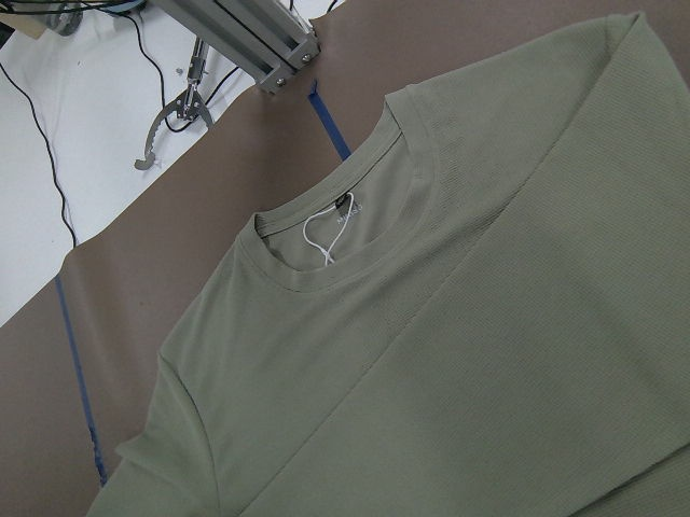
Give me the range from the camera to the surface at x=339, y=38. Answer: 18.1 inches
Depth to the surface at x=3, y=262, please. Answer: 35.0 inches
What's the depth to the surface at x=385, y=29? Answer: 17.2 inches
Could you figure out which of the surface at x=225, y=43 and the surface at x=181, y=135 is farther away? Answer: the surface at x=181, y=135
Distance of the surface at x=501, y=318 from the lens? Answer: 13.6 inches
Can you measure the surface at x=181, y=135 to the surface at x=501, y=318? Answer: 21.3 inches
